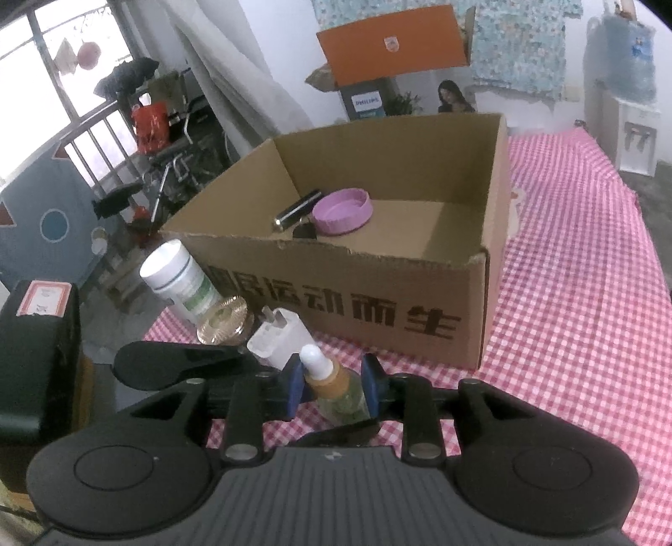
[request] How far from the camera would you say the spot at [205, 93] is in m? Answer in JSON.
[reply] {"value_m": 1.108}
[request] How far from the camera would you say the spot at [562, 95] is in m? Answer in JSON.
[reply] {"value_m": 0.973}
[request] How far from the camera would you say the spot at [105, 110] is in m? Answer in JSON.
[reply] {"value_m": 1.462}
[request] How far from the camera would you say the spot at [253, 26] is in m? Answer in JSON.
[reply] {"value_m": 0.899}
